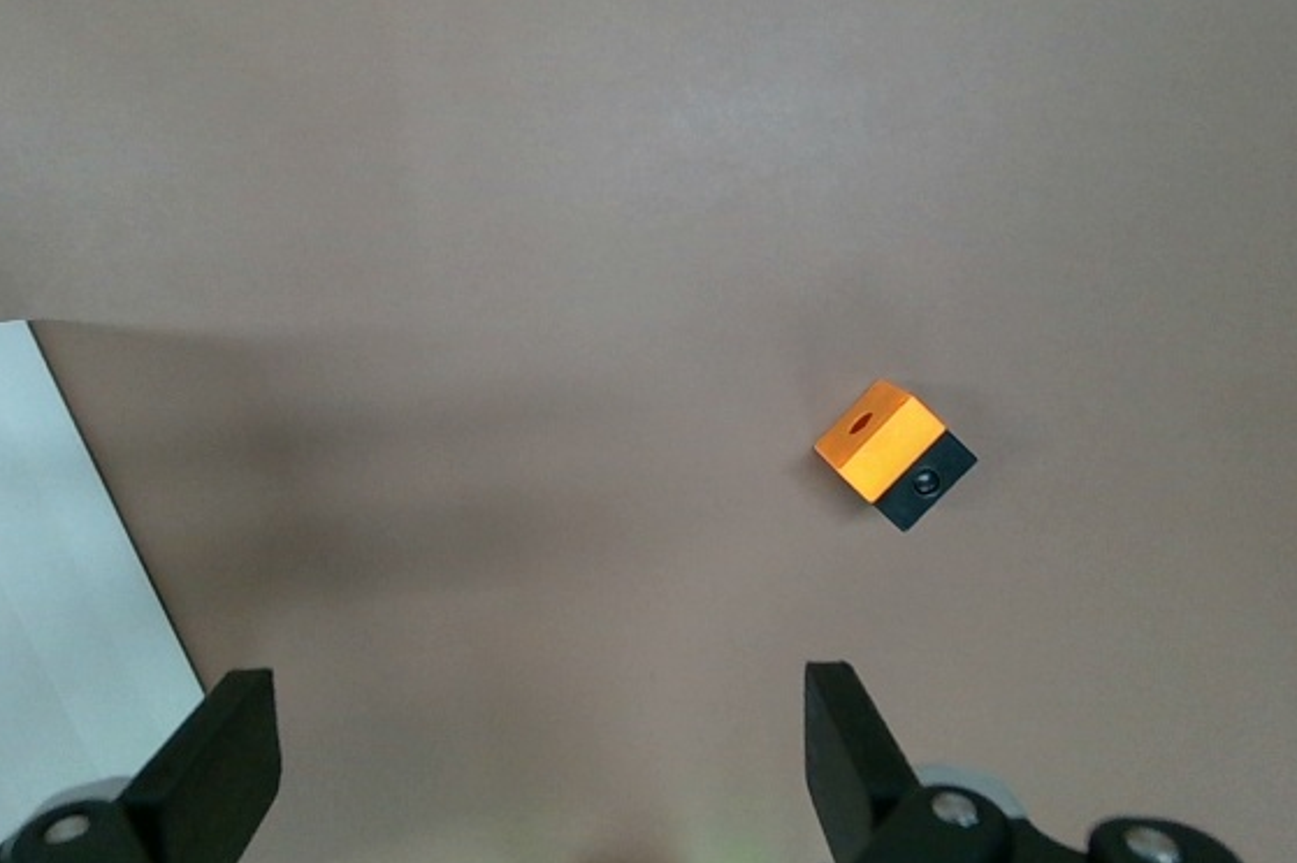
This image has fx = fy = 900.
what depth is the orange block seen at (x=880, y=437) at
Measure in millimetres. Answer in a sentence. The z-distance from the camera to the orange block seen at (x=880, y=437) is 593 millimetres.
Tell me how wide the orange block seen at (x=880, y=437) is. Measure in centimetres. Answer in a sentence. The width across the orange block seen at (x=880, y=437) works out to 7.0 centimetres.
